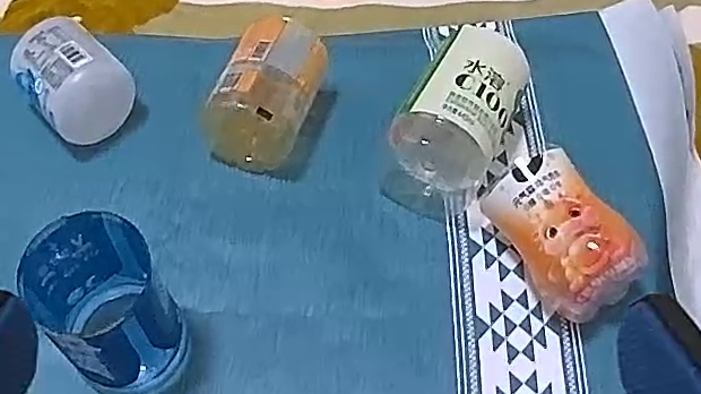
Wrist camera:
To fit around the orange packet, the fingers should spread 5.2 cm.
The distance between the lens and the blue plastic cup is 32.5 cm.
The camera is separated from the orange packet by 32.2 cm.
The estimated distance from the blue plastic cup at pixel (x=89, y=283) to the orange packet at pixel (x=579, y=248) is 24.3 cm.
